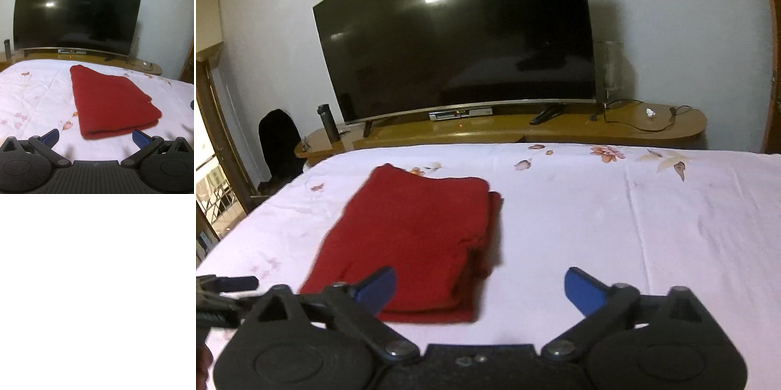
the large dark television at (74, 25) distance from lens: 31.5 inches
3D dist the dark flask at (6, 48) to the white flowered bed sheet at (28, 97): 36.5 inches
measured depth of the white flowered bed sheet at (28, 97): 10.7 inches
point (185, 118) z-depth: 13.9 inches
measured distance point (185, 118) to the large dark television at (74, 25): 38.6 inches
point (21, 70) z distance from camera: 15.8 inches
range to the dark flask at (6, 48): 29.1 inches
